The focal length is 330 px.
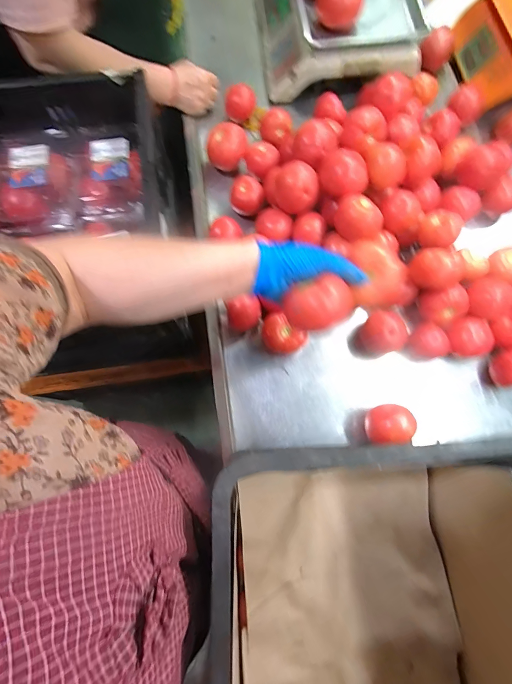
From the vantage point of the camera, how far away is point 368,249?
401 millimetres

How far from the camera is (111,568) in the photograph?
0.691 feet

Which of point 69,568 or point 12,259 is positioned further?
point 12,259

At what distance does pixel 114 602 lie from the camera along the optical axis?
0.674 feet

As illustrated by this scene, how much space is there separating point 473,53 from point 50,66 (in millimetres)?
827

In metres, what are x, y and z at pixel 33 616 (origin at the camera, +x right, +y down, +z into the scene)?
(-0.115, 0.142, 0.165)

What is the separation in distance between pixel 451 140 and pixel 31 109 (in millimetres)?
769

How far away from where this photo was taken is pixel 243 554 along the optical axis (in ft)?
1.516

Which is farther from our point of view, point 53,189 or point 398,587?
point 53,189

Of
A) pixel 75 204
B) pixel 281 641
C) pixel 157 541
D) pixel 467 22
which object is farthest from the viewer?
pixel 467 22

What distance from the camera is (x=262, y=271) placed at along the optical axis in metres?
0.393

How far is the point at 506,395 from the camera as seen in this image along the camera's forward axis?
24.01 inches

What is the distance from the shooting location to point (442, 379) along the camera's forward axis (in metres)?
0.623

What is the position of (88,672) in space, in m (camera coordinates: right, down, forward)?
(-0.094, 0.185, 0.178)

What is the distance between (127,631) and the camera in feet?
0.679

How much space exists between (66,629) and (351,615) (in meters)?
0.415

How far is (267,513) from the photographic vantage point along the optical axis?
47.9 centimetres

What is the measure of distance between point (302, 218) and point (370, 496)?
0.479 metres

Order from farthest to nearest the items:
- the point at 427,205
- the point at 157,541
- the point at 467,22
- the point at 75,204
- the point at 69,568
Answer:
the point at 467,22, the point at 427,205, the point at 75,204, the point at 157,541, the point at 69,568

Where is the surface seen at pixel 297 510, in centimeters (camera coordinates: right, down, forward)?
(6.1, 24.8, 48.2)

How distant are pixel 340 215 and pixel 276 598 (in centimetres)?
59.7

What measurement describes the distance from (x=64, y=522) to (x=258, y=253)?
12.08 inches

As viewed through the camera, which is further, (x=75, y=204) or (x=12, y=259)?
(x=75, y=204)
